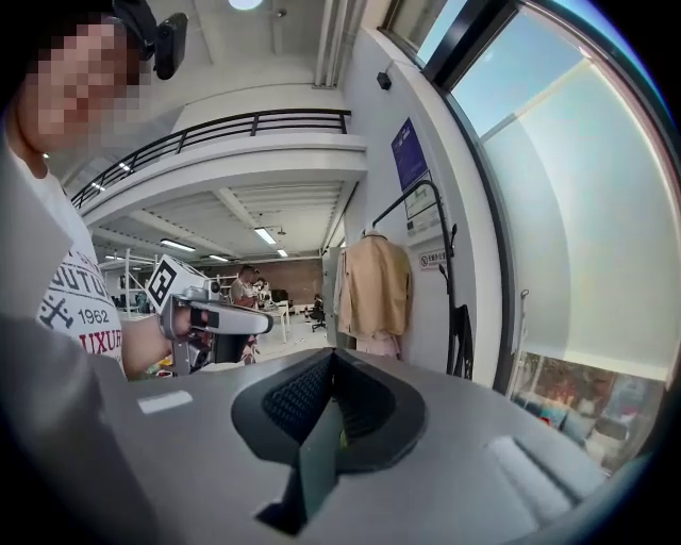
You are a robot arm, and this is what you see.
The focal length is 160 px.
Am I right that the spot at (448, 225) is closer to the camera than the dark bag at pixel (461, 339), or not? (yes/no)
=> no
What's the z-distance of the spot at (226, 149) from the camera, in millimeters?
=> 1416 millimeters
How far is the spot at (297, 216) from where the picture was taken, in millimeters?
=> 3671 millimeters
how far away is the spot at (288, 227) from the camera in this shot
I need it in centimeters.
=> 425.1 centimeters
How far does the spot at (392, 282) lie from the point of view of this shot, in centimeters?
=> 112.2 centimeters
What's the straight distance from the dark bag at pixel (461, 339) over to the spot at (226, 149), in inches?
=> 104.1 inches
